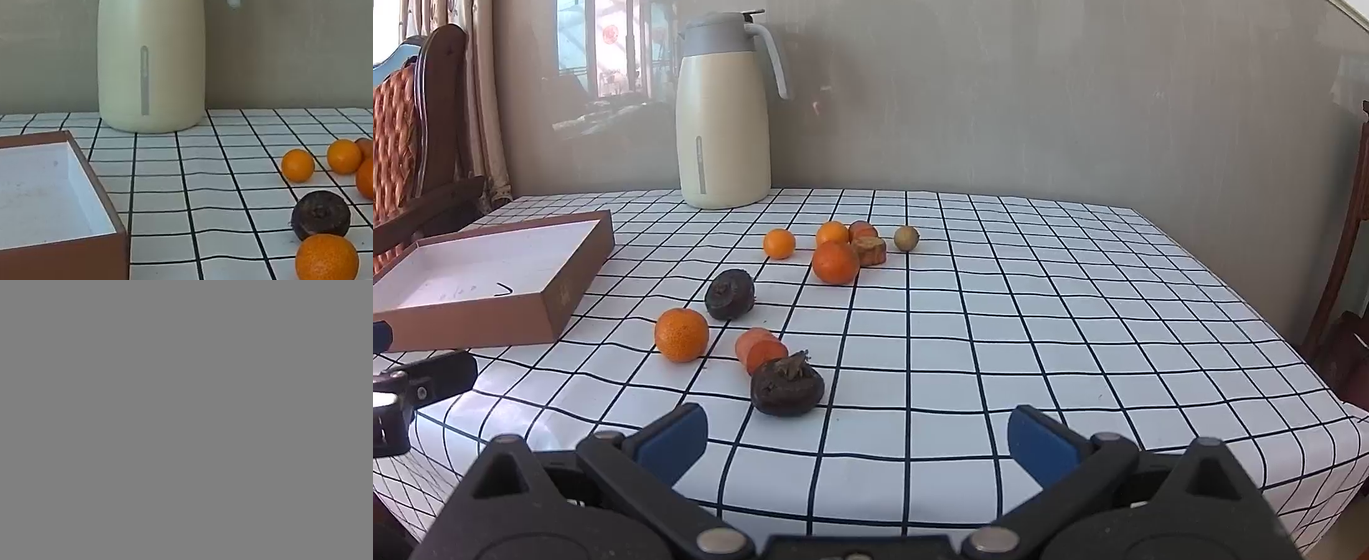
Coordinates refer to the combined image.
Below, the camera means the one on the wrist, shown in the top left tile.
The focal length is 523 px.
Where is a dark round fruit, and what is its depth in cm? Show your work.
Location: (320, 215)
Edges: (291, 218), (350, 211)
Apparent span = sqrt((350 - 291)**2 + (218 - 211)**2) = 59 px
True span ~ 4.4 cm
Depth = focal length * true span / apparent span = 523 * 4.4 / 59 = 39.0 cm
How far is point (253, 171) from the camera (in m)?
0.510
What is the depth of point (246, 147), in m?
0.579
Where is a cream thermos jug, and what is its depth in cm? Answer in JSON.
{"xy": [150, 25], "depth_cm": 57.5}
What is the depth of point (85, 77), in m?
0.730
